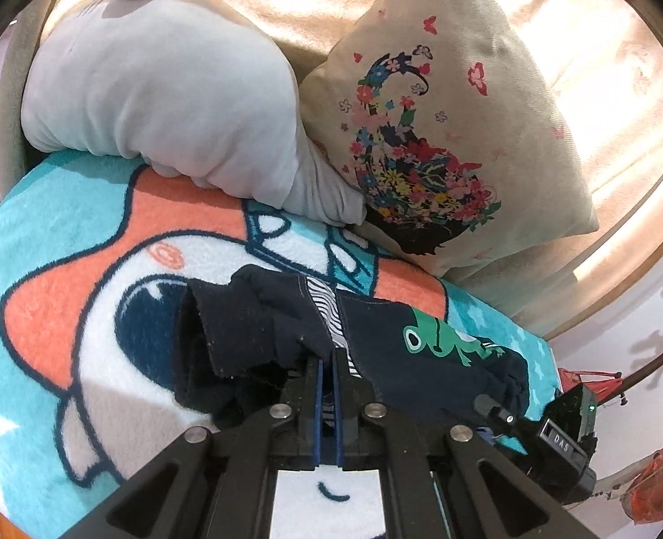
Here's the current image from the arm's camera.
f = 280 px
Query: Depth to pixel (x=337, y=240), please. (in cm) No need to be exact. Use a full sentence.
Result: Relative to the camera, pixel (x=337, y=240) sits at a depth of 32 centimeters.
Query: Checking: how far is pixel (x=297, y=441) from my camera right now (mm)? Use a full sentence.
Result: From where the picture was taken, pixel (x=297, y=441) is about 69 millimeters away.
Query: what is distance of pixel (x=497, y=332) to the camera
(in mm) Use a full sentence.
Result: Along the camera's viewing axis, pixel (x=497, y=332) is 432 millimeters out.
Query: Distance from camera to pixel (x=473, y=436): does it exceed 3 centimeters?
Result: yes
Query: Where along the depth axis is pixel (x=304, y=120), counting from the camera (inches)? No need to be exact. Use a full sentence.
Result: Seen from the camera, pixel (x=304, y=120) lies at a depth of 10 inches.
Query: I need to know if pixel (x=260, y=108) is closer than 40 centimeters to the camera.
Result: yes
